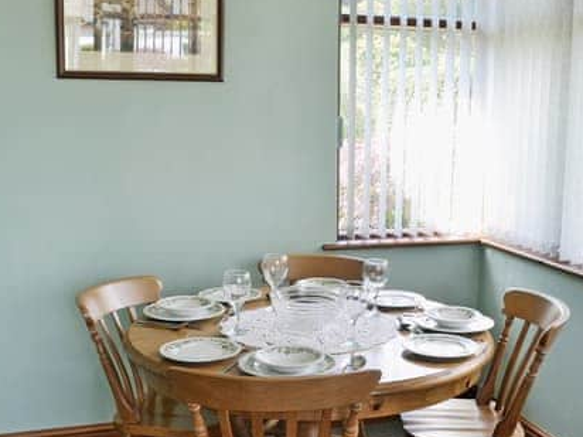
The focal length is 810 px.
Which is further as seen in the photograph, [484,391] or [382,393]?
[484,391]

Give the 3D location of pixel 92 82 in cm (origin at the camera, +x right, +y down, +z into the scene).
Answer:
(-81, -56, 333)

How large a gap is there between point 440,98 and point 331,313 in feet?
4.92

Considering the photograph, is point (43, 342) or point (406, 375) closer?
point (406, 375)

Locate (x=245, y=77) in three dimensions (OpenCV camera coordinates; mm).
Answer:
(-198, -611, 3509)

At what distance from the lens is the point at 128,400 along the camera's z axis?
8.87ft

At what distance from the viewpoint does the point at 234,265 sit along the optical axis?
3.59m

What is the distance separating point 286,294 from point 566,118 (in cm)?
140

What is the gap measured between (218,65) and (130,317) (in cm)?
114

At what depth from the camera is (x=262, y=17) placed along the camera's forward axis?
3499mm

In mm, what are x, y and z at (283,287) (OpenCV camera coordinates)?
(-30, 268, 3114)

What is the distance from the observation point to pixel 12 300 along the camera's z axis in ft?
11.0

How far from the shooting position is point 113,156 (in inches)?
134

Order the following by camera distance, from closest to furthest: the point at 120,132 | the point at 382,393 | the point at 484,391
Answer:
the point at 382,393 → the point at 484,391 → the point at 120,132

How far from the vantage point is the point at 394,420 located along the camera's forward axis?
3864 millimetres

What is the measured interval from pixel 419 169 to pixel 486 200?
15.1 inches

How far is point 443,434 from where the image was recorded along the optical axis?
2.59 m

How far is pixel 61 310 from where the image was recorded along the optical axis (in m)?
3.41

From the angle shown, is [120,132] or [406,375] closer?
[406,375]

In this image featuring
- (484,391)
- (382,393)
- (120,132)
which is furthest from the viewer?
(120,132)

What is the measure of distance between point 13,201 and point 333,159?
138 centimetres

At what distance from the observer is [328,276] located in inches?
134

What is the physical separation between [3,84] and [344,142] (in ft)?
4.86
